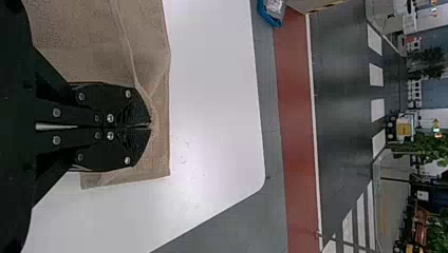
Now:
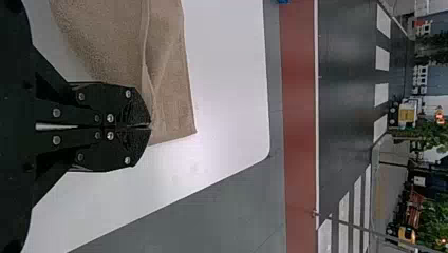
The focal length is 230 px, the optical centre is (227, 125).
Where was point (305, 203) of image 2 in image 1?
[308, 224]
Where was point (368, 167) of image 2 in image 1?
[369, 183]
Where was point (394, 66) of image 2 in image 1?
[388, 82]
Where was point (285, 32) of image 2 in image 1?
[280, 53]
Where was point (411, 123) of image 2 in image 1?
[409, 138]
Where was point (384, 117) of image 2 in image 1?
[381, 132]
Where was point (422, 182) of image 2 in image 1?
[425, 197]
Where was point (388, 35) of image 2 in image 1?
[380, 52]
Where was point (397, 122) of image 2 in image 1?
[396, 137]
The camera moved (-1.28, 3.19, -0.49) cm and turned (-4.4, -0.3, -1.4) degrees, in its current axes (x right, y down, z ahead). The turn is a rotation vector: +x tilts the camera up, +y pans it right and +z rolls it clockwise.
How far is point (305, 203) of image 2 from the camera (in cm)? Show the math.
Same point in image 1: (308, 224)
Lens distortion: small
Corrected for the turn = (308, 224) rotated by (4.4, 0.3, 1.4) degrees = (305, 206)
Shift in y = 206 - 203 = 3 px, too small to triangulate
Depth by eye ≈ 285.5 cm
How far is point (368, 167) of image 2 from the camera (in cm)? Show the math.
Same point in image 1: (369, 183)
Lens distortion: small
Corrected for the turn = (369, 183) rotated by (4.4, 0.3, 1.4) degrees = (367, 168)
Shift in x = 367 - 368 = -1 px, too small to triangulate
Depth by eye ≈ 544.1 cm
